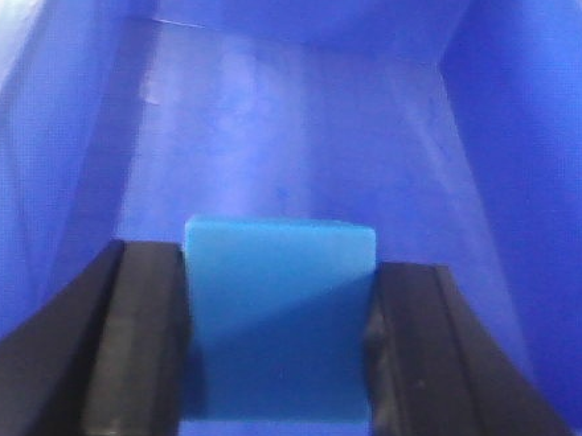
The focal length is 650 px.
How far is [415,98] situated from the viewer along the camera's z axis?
23.47 inches

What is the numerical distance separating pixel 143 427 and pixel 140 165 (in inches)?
16.15

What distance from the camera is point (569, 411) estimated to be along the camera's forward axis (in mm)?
397

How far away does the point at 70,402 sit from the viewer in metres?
0.074

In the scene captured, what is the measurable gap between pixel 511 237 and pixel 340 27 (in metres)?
0.253

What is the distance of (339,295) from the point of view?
114 mm

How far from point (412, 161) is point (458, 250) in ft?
0.294

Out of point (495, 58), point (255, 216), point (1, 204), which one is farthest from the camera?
point (495, 58)

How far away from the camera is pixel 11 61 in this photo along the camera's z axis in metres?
0.272

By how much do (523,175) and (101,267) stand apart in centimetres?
42.1

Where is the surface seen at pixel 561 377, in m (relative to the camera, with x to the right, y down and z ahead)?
(0.160, 0.094, 0.408)

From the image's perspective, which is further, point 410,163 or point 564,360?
point 410,163

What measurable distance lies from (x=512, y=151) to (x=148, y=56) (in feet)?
1.013

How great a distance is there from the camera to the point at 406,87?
0.604 metres

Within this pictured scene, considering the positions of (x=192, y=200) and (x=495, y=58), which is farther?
(x=495, y=58)

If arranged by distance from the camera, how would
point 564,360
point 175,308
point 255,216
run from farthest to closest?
point 255,216 > point 564,360 > point 175,308

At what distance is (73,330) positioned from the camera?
8.4 centimetres

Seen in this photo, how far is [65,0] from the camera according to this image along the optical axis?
1.135 ft

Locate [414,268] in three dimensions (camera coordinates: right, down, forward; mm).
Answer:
(20, 8, 110)

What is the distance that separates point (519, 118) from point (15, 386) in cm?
46.7

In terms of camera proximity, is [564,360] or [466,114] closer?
[564,360]

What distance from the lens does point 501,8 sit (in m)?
0.529

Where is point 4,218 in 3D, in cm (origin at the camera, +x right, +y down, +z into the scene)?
(-12.7, 0.0, 28.6)
